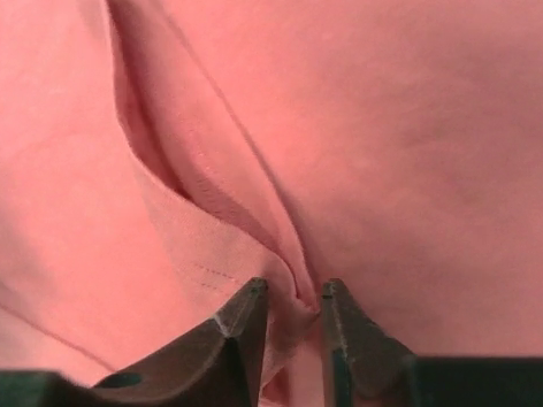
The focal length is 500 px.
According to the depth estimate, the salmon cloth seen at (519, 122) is 12.6 cm from the camera.
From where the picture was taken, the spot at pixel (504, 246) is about 13.0 cm away.
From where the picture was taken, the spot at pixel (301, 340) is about 16.4 cm away.
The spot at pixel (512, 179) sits 12.8 cm from the camera.
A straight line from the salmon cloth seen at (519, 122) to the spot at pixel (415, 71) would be 3.2 cm long.
